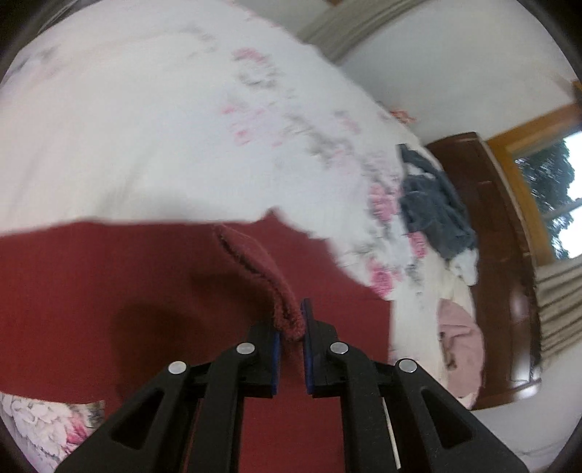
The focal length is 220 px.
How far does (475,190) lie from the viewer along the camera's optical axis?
0.998 meters

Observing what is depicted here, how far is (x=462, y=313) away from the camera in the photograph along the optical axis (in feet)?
2.127

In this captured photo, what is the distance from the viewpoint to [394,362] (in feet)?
1.294

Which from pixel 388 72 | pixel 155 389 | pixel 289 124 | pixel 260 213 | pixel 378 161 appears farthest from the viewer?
pixel 388 72

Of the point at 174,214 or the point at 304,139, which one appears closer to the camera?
the point at 174,214

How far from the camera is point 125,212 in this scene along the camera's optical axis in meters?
0.188

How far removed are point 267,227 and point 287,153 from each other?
0.627ft

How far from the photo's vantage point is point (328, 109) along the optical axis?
1.944ft

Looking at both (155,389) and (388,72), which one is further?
(388,72)

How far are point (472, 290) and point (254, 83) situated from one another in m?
1.303

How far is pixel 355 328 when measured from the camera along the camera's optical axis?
34.5 centimetres

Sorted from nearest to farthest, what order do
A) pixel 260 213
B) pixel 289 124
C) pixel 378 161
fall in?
pixel 260 213, pixel 289 124, pixel 378 161

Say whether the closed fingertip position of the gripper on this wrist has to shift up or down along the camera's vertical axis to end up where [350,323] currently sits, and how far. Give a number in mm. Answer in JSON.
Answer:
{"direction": "down", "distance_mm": 91}

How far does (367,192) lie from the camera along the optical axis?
1.800ft

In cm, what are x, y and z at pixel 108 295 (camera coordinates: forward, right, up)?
(14.8, -16.6, -4.5)

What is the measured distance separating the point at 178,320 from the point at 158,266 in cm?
5.8

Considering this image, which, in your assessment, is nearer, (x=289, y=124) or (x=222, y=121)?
(x=222, y=121)

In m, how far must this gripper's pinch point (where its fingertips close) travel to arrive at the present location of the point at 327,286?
0.220

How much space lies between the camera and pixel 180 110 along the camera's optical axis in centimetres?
27.7

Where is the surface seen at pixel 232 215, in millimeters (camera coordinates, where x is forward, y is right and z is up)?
(287, -77, 42)

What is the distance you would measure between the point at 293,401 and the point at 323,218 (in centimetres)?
31.0

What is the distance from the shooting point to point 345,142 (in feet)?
1.891

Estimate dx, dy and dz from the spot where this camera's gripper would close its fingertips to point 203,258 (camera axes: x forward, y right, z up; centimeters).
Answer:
(9.8, -9.5, 2.2)

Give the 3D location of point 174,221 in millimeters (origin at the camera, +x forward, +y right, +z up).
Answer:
(226, -131, 29)

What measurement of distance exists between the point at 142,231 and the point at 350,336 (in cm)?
32.9

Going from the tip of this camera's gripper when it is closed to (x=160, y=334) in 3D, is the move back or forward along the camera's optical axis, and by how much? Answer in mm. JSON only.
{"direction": "forward", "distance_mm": 42}

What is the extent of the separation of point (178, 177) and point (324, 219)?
264 millimetres
